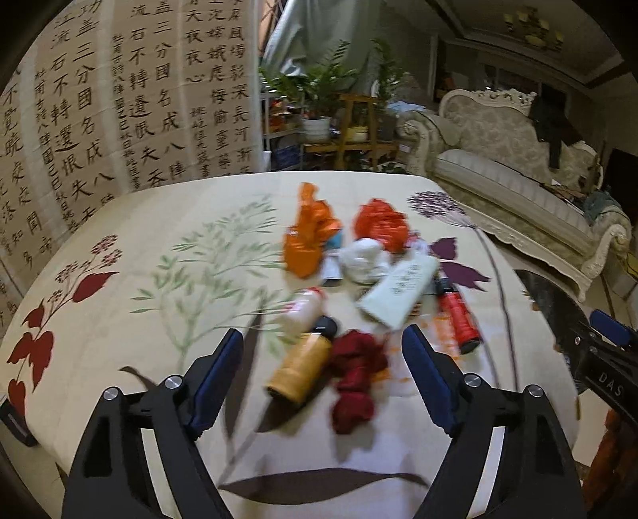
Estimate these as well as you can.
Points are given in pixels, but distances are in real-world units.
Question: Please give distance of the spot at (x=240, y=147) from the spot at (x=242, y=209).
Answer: 31.5 inches

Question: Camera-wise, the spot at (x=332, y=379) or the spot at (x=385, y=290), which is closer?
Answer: the spot at (x=332, y=379)

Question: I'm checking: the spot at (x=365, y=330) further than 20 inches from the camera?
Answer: no

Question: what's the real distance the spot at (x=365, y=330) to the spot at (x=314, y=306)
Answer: 1.9 inches

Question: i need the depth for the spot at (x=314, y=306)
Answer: 7.4 inches

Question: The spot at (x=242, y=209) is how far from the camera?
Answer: 13.6 inches

